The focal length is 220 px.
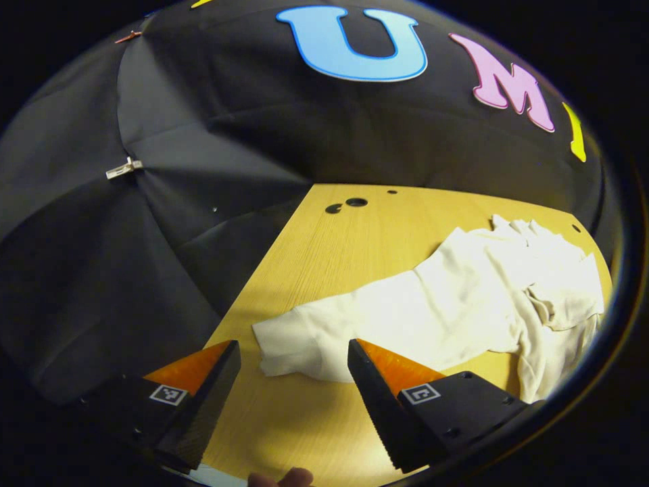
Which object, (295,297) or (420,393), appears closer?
(420,393)

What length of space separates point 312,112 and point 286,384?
57.2 centimetres

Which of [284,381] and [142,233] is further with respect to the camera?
[142,233]

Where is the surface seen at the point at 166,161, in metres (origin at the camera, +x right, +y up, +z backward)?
(-0.396, 0.247, -0.412)

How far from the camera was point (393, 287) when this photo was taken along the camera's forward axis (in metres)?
0.287

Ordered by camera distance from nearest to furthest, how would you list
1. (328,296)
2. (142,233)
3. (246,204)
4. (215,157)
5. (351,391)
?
(351,391)
(328,296)
(142,233)
(215,157)
(246,204)

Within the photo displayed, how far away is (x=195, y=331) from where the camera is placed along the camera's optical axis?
542 millimetres

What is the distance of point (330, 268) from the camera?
1.105 feet

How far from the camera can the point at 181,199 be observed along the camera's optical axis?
1.554 feet

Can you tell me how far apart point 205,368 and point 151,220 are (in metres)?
0.541

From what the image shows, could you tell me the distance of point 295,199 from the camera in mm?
631

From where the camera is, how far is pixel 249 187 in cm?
56.1

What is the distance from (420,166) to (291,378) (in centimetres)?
60.3

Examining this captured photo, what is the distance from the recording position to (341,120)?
0.439 meters

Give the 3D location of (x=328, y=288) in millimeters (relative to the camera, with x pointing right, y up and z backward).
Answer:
(7, -72, -299)

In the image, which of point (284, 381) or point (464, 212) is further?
point (464, 212)

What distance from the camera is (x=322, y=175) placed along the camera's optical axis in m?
0.594

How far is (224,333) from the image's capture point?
233 mm

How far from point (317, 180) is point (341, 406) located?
0.601 metres

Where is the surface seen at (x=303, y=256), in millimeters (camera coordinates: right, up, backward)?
(-36, -25, -366)

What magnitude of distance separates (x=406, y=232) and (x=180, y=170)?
56.7 centimetres

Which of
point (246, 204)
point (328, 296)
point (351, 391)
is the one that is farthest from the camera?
point (246, 204)

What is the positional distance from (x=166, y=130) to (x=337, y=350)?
648mm
